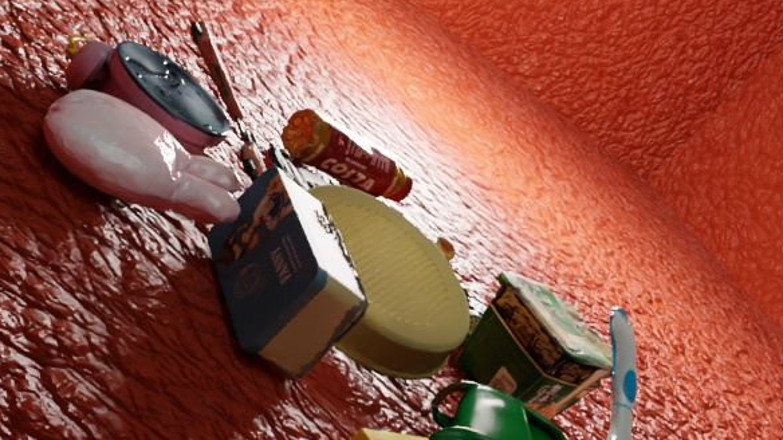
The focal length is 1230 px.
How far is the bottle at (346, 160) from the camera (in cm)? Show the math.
Edge pixels: (286, 123), (406, 197)
Physical span ≈ 15.7 cm
Apparent span = √((406 - 286)² + (197 - 123)²) = 141 px
Distance from the camera = focal length · physical span / apparent span = 1230 · 15.7 / 141 = 137.0 cm
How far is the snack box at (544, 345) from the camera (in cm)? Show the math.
Edge pixels: (483, 312), (607, 377)
Physical span ≈ 13.2 cm
Apparent span = √((607 - 483)² + (377 - 312)²) = 140 px
Distance from the camera = focal length · physical span / apparent span = 1230 · 13.2 / 140 = 116.0 cm
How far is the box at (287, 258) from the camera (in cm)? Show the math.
Edge pixels: (213, 227), (333, 347)
Physical span ≈ 12.7 cm
Apparent span = √((333 - 213)² + (347 - 227)²) = 170 px
Distance from the camera = focal length · physical span / apparent span = 1230 · 12.7 / 170 = 91.9 cm
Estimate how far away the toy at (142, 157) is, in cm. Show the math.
Edge pixels: (47, 109), (236, 217)
Physical span ≈ 16.5 cm
Apparent span = √((236 - 47)² + (217 - 109)²) = 218 px
Distance from the camera = focal length · physical span / apparent span = 1230 · 16.5 / 218 = 93.1 cm
